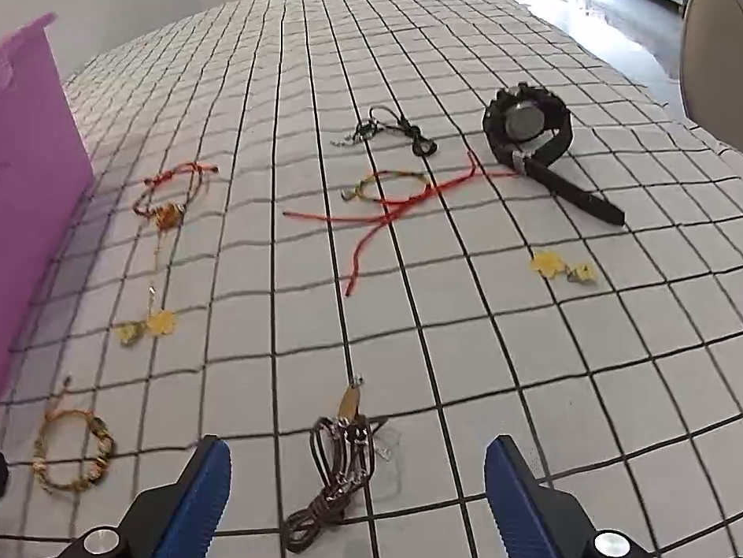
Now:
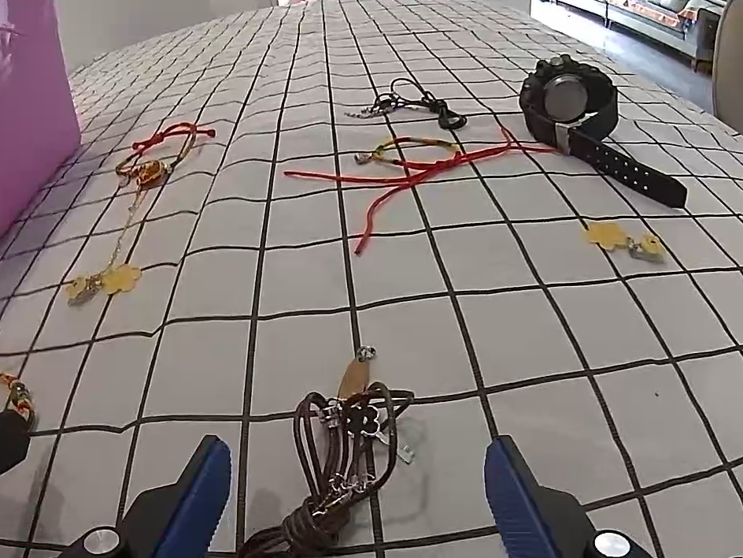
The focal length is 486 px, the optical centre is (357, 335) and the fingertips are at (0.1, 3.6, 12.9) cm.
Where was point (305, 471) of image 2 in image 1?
[319, 470]
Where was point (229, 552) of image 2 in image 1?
[273, 528]
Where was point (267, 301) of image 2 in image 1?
[281, 340]
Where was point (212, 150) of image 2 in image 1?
[218, 187]
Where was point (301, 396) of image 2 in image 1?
[314, 418]
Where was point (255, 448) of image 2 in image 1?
[284, 455]
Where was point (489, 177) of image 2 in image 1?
[454, 209]
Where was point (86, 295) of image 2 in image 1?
[135, 338]
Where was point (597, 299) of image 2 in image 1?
[534, 325]
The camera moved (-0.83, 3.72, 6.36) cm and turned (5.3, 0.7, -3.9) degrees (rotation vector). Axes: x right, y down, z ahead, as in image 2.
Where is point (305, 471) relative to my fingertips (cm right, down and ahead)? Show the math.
Same point in image 1: (319, 470)
Lens distortion: small
With the camera's turn undone = (319, 470) rotated by (-5.3, -0.7, 3.9) degrees = (301, 517)
Disparity in y = 517 - 471 = 46 px
Pixels from centre = 517 - 335 = 182 px
Depth = (focal length · move down - pixels from centre · move ahead) / disparity = (486 · 3.72 - 182 · 6.36) / 46 = (1807.92 - 1157.52) / 46 = 650.4 / 46 = 14.1 cm
Right of the camera ≈ -1.5 cm
Down from the camera ≈ 4.1 cm
Offset = (right, down, depth) - fingertips = (-1.5, 4.1, 14.1) - (0.1, 3.6, 12.9) = (-1.6, 0.5, 1.2) cm
Would closing now pinch that exact spot? maybe
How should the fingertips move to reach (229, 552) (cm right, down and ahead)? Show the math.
Same point in image 1: (273, 528)
Lens distortion: large, but it has little effect on this depth
With the camera's turn undone = (273, 528) rotated by (-5.3, -0.7, 3.9) degrees = (248, 576)
Disparity in y = 576 - 552 = 24 px
Pixels from centre = 576 - 335 = 241 px
Depth = (focal length · move down - pixels from centre · move ahead) / disparity = (486 · 3.72 - 241 · 6.36) / 24 = (1807.92 - 1532.76) / 24 = 275.16 / 24 = 11.5 cm
Right of the camera ≈ -3.3 cm
Down from the camera ≈ 5.7 cm
Offset = (right, down, depth) - fingertips = (-3.3, 5.7, 11.5) - (0.1, 3.6, 12.9) = (-3.4, 2.1, -1.4) cm
Would closing now pinch that exact spot? maybe
